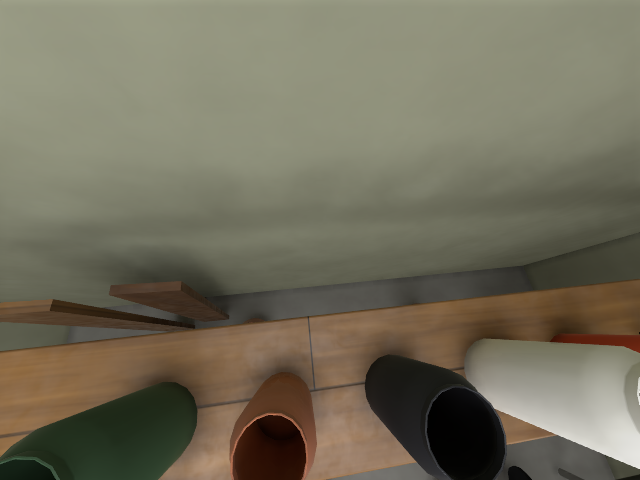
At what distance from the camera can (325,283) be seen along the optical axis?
188.3 centimetres

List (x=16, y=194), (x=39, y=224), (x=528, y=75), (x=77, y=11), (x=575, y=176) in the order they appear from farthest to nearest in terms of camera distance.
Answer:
(x=575, y=176), (x=39, y=224), (x=16, y=194), (x=528, y=75), (x=77, y=11)

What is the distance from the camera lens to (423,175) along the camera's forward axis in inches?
22.55

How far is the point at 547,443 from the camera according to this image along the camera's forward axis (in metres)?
1.67

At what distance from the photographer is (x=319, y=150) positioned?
45.1 cm

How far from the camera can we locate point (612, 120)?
0.46 metres

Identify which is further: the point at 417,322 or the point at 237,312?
the point at 237,312

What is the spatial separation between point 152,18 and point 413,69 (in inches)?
12.53

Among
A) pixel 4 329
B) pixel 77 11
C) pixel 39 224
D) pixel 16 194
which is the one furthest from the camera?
pixel 4 329

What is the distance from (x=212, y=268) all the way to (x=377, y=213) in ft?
2.75

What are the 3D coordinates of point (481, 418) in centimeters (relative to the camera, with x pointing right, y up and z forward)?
(19.8, -21.9, 28.2)

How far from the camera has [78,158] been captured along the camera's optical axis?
15.89 inches

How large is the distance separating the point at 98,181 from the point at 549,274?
111.67 inches

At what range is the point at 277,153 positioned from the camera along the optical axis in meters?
0.45

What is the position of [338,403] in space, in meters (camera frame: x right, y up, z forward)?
(0.032, -0.286, 0.401)

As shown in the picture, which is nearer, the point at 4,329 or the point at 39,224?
the point at 39,224

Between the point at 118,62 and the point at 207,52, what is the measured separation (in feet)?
0.35

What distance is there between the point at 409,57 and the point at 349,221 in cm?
51.0

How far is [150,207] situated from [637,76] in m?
0.98

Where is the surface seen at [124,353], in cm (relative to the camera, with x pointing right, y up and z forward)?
(-34.5, -20.0, 40.5)

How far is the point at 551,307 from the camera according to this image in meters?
0.49

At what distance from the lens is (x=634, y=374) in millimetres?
233

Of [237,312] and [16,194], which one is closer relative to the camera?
[16,194]
